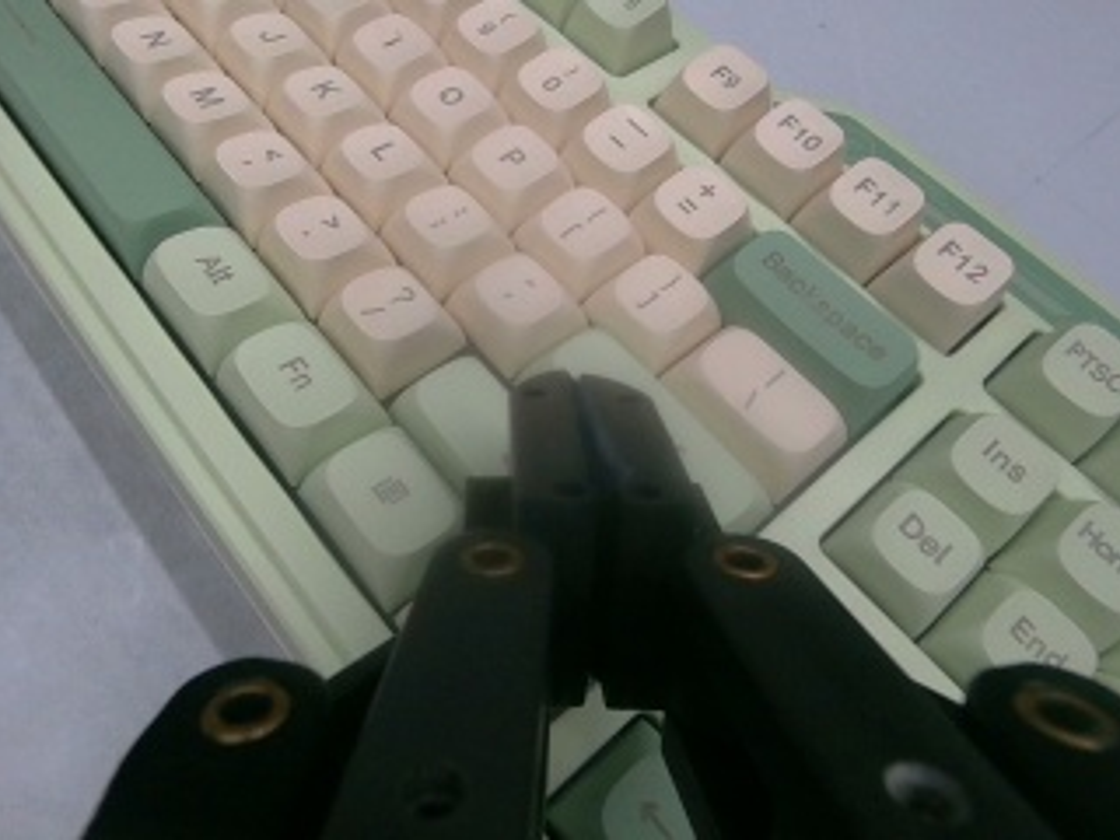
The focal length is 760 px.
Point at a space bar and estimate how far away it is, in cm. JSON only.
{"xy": [141, 201], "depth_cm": 12.4}
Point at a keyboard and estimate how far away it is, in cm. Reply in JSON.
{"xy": [358, 208], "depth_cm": 13.4}
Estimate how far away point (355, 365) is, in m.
0.118
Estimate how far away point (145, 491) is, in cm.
12.9
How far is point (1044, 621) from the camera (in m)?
0.106
